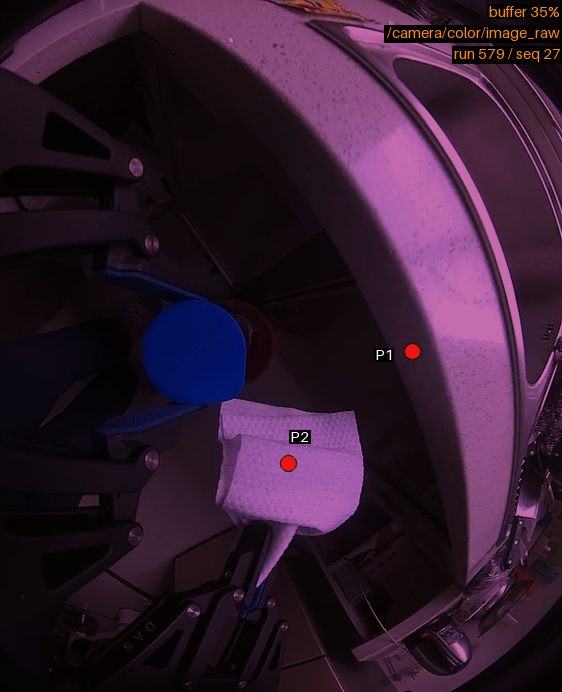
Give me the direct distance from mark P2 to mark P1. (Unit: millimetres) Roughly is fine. Around 100 millimetres.
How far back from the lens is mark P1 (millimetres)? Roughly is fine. Around 142 millimetres.
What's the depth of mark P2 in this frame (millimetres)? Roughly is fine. Around 97 millimetres.
